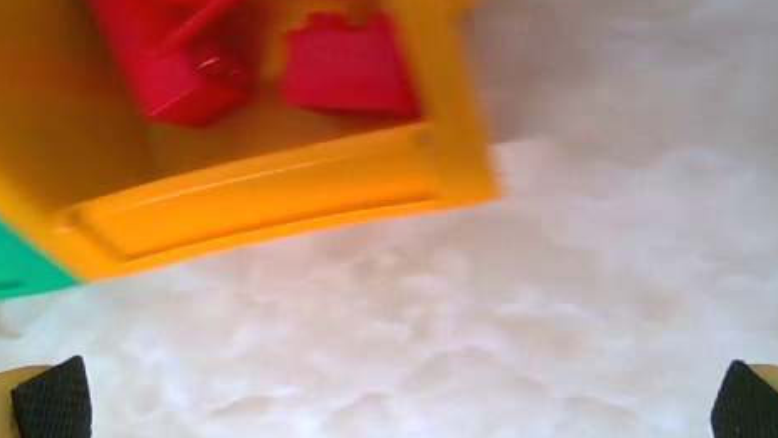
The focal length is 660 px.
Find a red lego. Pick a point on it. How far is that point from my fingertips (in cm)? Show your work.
Where the fingertips would meet: at (398, 399), depth ≈ 9.3 cm
Red lego: at (344, 67), depth ≈ 16.4 cm
Forward = object depth - fingertip depth = 16.4 - 9.3 = 7.1 cm
Right of the fingertips ≈ -1.3 cm
Down from the fingertips ≈ -5.6 cm
Straight-line distance = √(forward² + right² + down²) = √(7.1² + (-1.3)² + (-5.6)²) = 9.1 cm
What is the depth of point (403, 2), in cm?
11.8
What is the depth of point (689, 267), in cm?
17.3
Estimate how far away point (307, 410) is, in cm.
20.2
